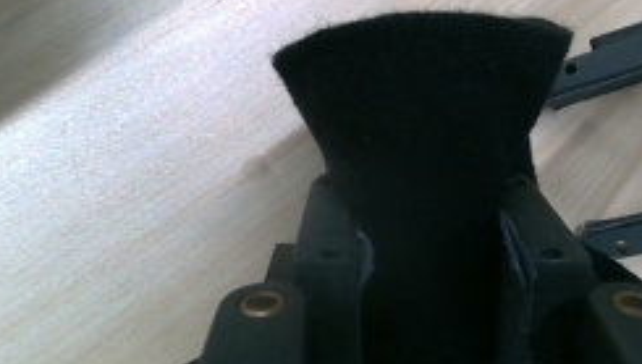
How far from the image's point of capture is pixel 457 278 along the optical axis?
0.09 metres

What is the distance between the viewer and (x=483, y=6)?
0.547ft

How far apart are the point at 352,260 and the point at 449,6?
0.367 ft

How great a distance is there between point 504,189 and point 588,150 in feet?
0.33

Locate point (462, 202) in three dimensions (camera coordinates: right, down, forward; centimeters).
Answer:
(2.2, 0.3, 8.6)

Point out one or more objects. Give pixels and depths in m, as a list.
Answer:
- cloth [425,87]: 0.077 m

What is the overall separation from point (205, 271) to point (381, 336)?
0.204 feet

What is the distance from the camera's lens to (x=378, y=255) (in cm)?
8.9

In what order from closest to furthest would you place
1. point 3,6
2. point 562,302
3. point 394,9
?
point 562,302, point 3,6, point 394,9

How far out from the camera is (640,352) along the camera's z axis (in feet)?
0.19

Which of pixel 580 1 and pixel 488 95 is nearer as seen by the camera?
pixel 488 95

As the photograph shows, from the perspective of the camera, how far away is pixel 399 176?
0.08 m

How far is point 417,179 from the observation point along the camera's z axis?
0.08 meters

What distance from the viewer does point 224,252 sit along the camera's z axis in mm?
141

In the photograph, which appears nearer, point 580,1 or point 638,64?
point 638,64

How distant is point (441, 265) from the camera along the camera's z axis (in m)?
0.09

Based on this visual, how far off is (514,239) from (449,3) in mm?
102

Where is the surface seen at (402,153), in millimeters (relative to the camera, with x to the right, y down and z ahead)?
(12, -4, 82)
